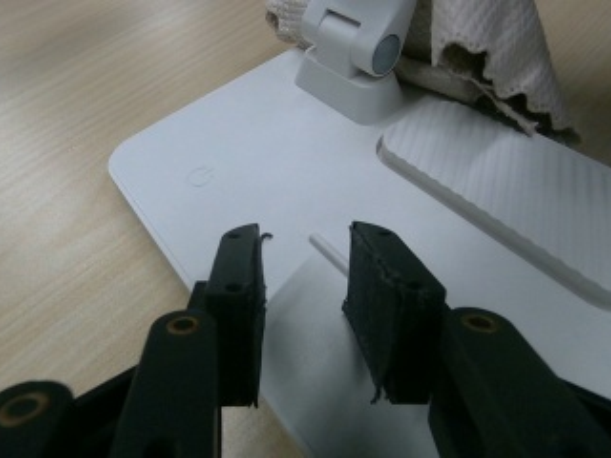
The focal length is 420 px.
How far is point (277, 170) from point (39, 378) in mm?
99

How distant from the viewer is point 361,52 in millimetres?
141

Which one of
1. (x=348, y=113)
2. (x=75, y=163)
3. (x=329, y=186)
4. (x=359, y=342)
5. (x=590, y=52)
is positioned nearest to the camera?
(x=359, y=342)

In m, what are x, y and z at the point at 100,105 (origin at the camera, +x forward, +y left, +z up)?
(0.210, 0.108, 0.065)

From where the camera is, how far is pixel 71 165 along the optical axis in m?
0.181

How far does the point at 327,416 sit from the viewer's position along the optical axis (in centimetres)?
8.5

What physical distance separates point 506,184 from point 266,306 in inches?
2.85

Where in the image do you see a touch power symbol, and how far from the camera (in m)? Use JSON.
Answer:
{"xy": [197, 176], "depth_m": 0.150}

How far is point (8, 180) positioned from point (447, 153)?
0.185 metres

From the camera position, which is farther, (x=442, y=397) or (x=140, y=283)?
(x=140, y=283)

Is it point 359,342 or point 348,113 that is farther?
point 348,113

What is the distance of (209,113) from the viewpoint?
171 millimetres

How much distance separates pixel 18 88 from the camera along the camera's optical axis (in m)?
0.228

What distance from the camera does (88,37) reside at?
0.263 meters

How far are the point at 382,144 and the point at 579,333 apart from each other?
7.5 centimetres

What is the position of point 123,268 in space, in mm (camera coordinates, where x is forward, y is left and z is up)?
(143, 65, -14)

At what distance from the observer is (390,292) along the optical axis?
0.074 m

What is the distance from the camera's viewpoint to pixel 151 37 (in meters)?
0.254
